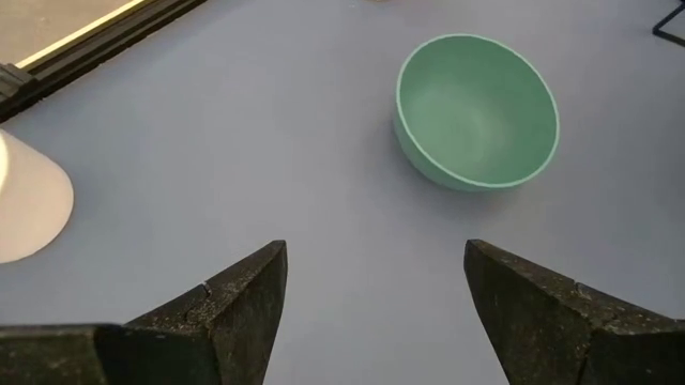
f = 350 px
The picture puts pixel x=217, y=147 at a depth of 12.9 inches.
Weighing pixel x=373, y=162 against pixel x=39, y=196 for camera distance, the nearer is pixel x=39, y=196.
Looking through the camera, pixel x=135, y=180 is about 12.1 inches away.
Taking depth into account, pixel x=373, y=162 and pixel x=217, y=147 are 5.9 inches apart.
